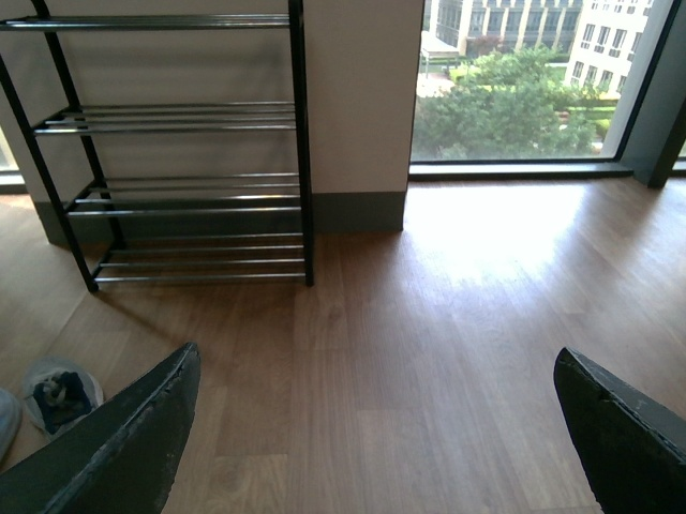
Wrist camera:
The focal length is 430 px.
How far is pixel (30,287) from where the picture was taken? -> Around 97 cm.
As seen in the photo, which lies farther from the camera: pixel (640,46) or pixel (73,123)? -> Pixel (640,46).
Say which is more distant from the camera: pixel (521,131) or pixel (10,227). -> Pixel (521,131).
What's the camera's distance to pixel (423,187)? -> Around 143 cm.
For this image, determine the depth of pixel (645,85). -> Around 136 cm.
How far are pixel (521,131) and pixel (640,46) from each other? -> Around 42 cm.
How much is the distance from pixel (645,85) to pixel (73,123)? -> Around 163 cm.
